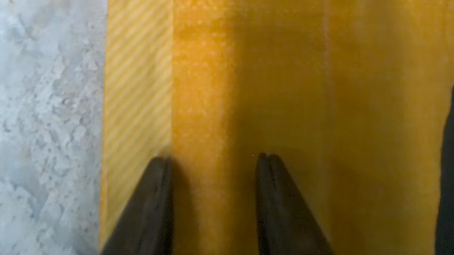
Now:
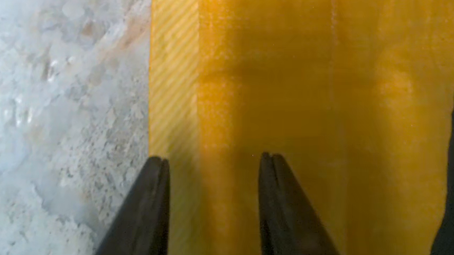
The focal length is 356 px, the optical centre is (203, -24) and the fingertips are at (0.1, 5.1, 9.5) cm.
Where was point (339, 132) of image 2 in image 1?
[327, 100]
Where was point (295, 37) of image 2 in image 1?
out of view
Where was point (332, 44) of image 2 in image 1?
out of view
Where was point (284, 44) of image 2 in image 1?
out of view
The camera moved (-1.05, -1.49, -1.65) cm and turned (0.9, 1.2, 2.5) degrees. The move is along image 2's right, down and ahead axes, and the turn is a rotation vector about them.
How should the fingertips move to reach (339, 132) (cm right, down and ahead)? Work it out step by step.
In image 1: (327, 100)
Lens distortion: small, but non-square pixels can throw off triangulation
Estimated depth: about 11.0 cm
Right of the camera: about 4.2 cm
Down from the camera: about 4.5 cm
From the fingertips = (right, down, depth) - fingertips = (4.2, 4.5, 11.0) - (0.1, 5.1, 9.5) = (4.1, -0.6, 1.5) cm
Between the fingers? no
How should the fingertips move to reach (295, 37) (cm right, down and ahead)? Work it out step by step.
In image 1: out of view, so can't triangulate
Estimated depth: about 11.0 cm
Right of the camera = (x - centre x) * depth / focal length = (295 - 203) * 11.0 / 356 = 2.8 cm
Down from the camera = (y - centre y) * depth / focal length = (37 - (-24)) * 11.0 / 356 = 1.9 cm
From the fingertips = (right, down, depth) - fingertips = (2.8, 1.9, 11.0) - (0.1, 5.1, 9.5) = (2.7, -3.2, 1.5) cm
Between the fingers? no
